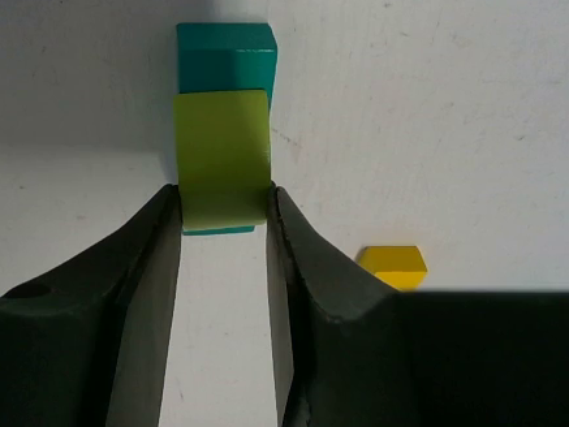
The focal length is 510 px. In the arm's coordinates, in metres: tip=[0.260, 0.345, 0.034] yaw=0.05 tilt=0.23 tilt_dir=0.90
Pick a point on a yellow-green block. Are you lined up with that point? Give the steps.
Yellow-green block: at (223, 151)
Going straight down, the gripper lands at: (224, 195)
Gap right in the picture ~ -0.001 m
Gap up in the picture ~ 0.021 m
Picture right, in the arm's axes = (cos(yaw), sin(yaw)) = (cos(0.05), sin(0.05)) = (0.999, 0.050)
Picture up, in the arm's axes = (-sin(yaw), cos(yaw)) = (-0.050, 0.999)
Move = gap right * picture right + gap up * picture up = -0.001 * (0.999, 0.050) + 0.021 * (-0.050, 0.999) = (-0.002, 0.021) m
New position = tip + move = (0.260, 0.345) + (-0.002, 0.021) = (0.258, 0.366) m
Distance to move = sqrt((-0.002)**2 + 0.021**2) = 0.021 m
Lined up (within 0.02 m)? 0.021 >= 0.02, so no
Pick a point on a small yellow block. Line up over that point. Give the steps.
Small yellow block: at (392, 266)
Going straight down, the gripper lands at: (224, 195)
Gap right in the picture ~ 0.071 m
Gap up in the picture ~ -0.069 m
Picture right, in the arm's axes = (cos(yaw), sin(yaw)) = (cos(0.05), sin(0.05)) = (0.999, 0.050)
Picture up, in the arm's axes = (-sin(yaw), cos(yaw)) = (-0.050, 0.999)
Move = gap right * picture right + gap up * picture up = 0.071 * (0.999, 0.050) + (-0.069) * (-0.050, 0.999) = (0.074, -0.065) m
New position = tip + move = (0.260, 0.345) + (0.074, -0.065) = (0.334, 0.280) m
Distance to move = sqrt(0.074**2 + (-0.065)**2) = 0.098 m
Lined up before the move (within 0.02 m)? 0.098 >= 0.02, so no
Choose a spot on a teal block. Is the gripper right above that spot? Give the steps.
Teal block: at (225, 54)
Going straight down, the gripper lands at: (224, 195)
Gap right in the picture ~ 0.001 m
Gap up in the picture ~ 0.043 m
Picture right, in the arm's axes = (cos(yaw), sin(yaw)) = (cos(0.05), sin(0.05)) = (0.999, 0.050)
Picture up, in the arm's axes = (-sin(yaw), cos(yaw)) = (-0.050, 0.999)
Move = gap right * picture right + gap up * picture up = 0.001 * (0.999, 0.050) + 0.043 * (-0.050, 0.999) = (-0.001, 0.043) m
New position = tip + move = (0.260, 0.345) + (-0.001, 0.043) = (0.259, 0.388) m
Distance to move = sqrt((-0.001)**2 + 0.043**2) = 0.043 m
Lined up (within 0.02 m)? 0.043 >= 0.02, so no
